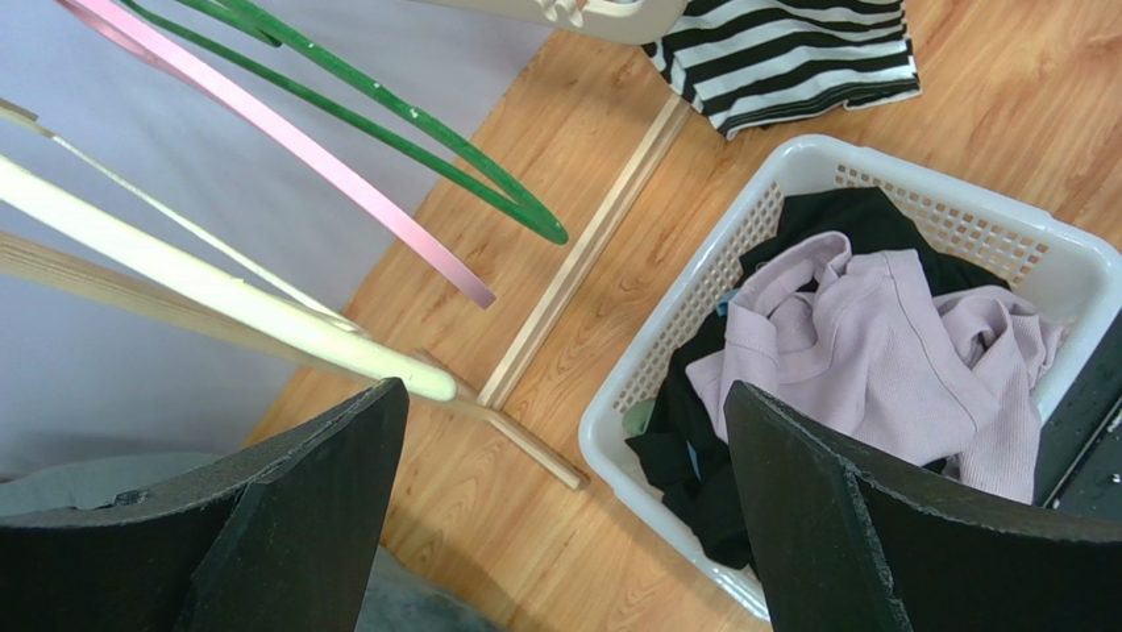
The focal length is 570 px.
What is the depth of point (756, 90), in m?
0.624
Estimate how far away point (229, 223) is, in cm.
61.8
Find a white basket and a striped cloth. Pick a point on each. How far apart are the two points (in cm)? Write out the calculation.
White basket: at (1058, 263), depth ≈ 40.2 cm
Striped cloth: at (765, 59), depth ≈ 61.7 cm
Gap in the image plane ≈ 28.0 cm
Depth gap = 61.7 − 40.2 = 21.5 cm
Distance = √(gap in the image plane² + depth gap²) = √(28.0² + 21.5²) = 35.3 cm
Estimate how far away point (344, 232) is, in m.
0.728
